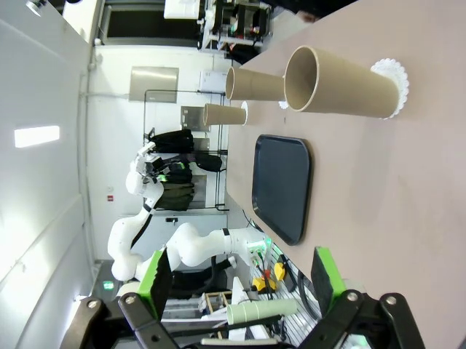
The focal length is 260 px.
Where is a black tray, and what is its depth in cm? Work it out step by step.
Position in the image: (282, 174)
Edge pixels: (278, 234), (285, 137)
Apparent span = √((285 − 278)² + (234 − 137)²) = 97 px
Real span ≈ 26.4 cm
Distance from the camera = focal length × real span / apparent span = 260 × 26.4 / 97 = 70.8 cm
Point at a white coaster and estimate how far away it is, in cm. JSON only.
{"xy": [389, 68], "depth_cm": 33.0}
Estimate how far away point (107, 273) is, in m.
4.395
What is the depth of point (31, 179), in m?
2.235
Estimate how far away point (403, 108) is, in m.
0.316
